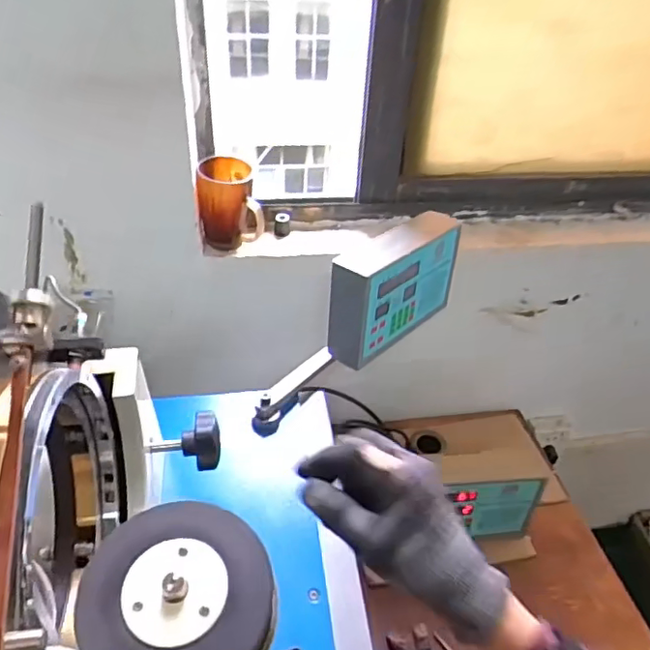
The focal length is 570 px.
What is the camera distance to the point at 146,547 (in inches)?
16.22

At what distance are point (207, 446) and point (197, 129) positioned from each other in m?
0.44

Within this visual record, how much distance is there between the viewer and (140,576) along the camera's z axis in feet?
1.31

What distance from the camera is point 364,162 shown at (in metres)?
0.87

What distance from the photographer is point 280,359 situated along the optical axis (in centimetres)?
86.3

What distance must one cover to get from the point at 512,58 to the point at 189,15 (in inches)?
17.70

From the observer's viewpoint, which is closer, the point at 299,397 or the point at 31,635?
the point at 31,635

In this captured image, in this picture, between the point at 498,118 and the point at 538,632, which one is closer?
the point at 538,632

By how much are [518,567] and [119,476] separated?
684mm

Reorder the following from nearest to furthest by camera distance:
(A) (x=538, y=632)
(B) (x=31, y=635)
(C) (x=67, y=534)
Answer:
(B) (x=31, y=635) → (A) (x=538, y=632) → (C) (x=67, y=534)

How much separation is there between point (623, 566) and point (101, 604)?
5.219 feet

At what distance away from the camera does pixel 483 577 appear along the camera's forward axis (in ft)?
1.13

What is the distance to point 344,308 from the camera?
73.7 centimetres

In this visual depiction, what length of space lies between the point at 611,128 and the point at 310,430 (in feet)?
2.19

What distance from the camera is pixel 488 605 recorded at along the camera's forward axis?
0.34 meters

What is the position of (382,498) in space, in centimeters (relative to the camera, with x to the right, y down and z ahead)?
(3.7, 11.1, 36.6)

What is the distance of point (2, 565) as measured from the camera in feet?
1.00

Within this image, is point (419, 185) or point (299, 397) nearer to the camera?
point (299, 397)

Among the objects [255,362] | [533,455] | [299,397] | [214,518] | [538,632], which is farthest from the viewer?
[533,455]

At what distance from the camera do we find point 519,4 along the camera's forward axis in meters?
0.79

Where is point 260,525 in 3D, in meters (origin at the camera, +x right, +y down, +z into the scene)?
(-0.075, 0.234, 0.669)

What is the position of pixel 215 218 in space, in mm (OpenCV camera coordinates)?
(-156, -152, 812)

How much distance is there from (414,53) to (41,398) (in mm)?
669
